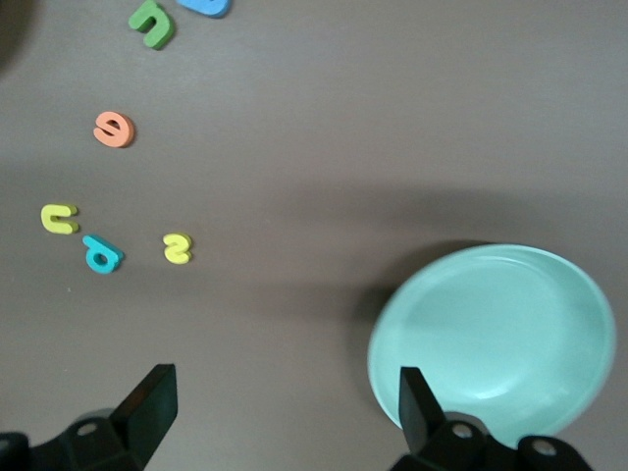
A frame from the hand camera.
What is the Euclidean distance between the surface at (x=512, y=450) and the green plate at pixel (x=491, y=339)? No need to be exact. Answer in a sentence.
Taking depth into account, the surface at (x=512, y=450) and the green plate at pixel (x=491, y=339) are 253 mm apart.
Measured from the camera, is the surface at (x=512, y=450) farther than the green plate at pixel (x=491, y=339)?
No
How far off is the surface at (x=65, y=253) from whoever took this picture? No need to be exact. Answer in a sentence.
The z-distance from the camera to the surface at (x=65, y=253) is 319 mm.
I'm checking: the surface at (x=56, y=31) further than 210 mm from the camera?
Yes
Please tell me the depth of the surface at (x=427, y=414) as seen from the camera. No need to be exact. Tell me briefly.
The depth of the surface at (x=427, y=414) is 115 mm.
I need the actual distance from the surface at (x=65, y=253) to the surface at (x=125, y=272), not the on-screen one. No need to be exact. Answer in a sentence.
Going straight from the surface at (x=65, y=253) to the surface at (x=125, y=272) covers 52 mm.
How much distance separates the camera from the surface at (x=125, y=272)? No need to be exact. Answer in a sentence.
The distance between the lens and the surface at (x=125, y=272) is 323 mm.
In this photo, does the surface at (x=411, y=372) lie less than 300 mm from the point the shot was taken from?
Yes
